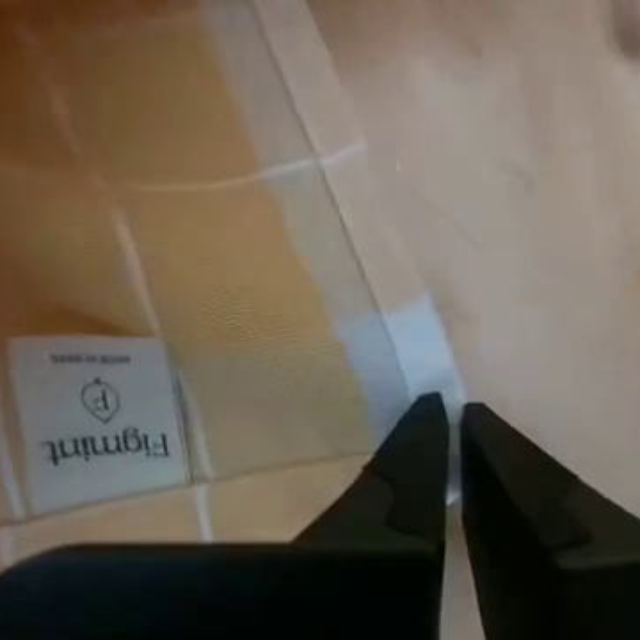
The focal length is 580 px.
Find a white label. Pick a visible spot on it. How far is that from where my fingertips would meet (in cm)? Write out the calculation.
Where the fingertips would meet: at (451, 419), depth: about 10.9 cm
White label: at (104, 427), depth: about 10.2 cm
Forward = object depth - fingertip depth = 10.2 - 10.9 = -0.7 cm
Right of the fingertips: about -6.3 cm
Down from the fingertips: about 0.0 cm
Distance = sqrt(forward^2 + right^2 + down^2) = sqrt((-0.7)^2 + (-6.3)^2 + 0.0^2) = 6.3 cm
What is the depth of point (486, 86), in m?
0.114
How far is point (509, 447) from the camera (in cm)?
8.3
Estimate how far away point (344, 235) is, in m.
0.112
